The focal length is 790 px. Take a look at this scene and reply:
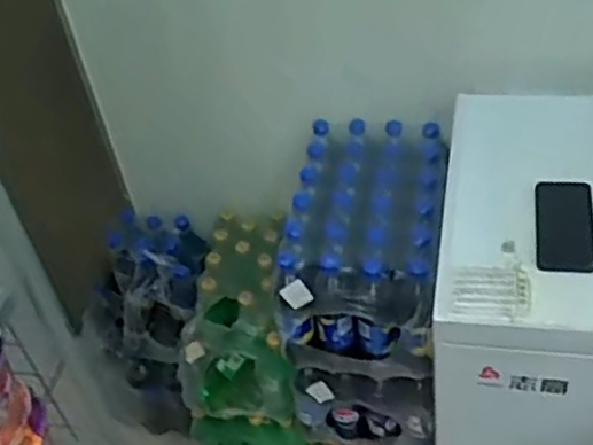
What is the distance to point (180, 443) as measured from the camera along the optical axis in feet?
5.837

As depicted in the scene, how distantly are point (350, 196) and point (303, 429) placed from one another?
0.506m

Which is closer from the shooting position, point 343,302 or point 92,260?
point 343,302

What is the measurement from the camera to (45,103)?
5.302 feet

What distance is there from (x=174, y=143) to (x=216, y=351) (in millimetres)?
495

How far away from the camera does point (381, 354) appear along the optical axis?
1295mm

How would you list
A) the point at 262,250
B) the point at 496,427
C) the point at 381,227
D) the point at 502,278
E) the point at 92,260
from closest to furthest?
the point at 502,278 → the point at 496,427 → the point at 381,227 → the point at 262,250 → the point at 92,260

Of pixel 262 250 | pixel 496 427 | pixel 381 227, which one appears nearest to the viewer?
pixel 496 427

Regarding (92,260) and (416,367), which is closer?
(416,367)

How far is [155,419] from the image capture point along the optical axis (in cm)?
176.3

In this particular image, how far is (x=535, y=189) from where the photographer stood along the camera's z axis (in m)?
1.155

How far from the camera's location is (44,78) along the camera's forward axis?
1571 millimetres

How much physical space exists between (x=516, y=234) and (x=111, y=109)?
35.50 inches

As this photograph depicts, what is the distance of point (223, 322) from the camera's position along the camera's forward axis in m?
1.526

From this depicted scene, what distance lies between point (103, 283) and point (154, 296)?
298mm

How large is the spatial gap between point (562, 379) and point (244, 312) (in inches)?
25.47

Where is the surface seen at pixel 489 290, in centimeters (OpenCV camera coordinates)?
(25.4, 9.0, 103.5)

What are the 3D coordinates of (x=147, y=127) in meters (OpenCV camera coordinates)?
(-0.317, -0.201, 1.696)

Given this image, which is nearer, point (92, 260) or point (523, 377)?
point (523, 377)

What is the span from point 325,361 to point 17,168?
0.836 meters

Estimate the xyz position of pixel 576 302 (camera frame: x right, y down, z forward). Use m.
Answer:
(0.358, 0.102, 1.003)

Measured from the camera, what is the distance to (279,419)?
1.589m

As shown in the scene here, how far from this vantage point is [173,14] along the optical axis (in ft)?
5.094
